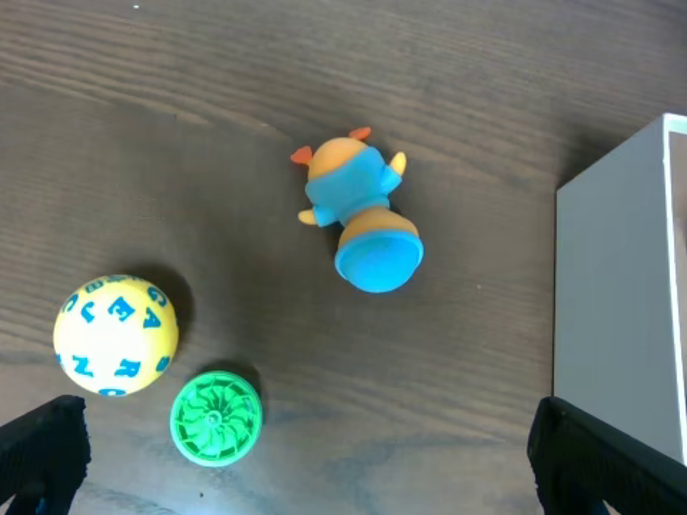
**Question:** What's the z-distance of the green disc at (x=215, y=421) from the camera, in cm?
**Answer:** 25.8 cm

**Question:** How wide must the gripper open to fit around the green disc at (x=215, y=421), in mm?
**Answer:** 50 mm

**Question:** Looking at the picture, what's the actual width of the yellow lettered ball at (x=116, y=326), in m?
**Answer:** 0.063 m

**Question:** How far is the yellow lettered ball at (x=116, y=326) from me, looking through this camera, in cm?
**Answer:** 23.5 cm

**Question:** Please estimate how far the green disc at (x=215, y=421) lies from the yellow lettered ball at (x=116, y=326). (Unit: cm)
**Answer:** 7.6 cm

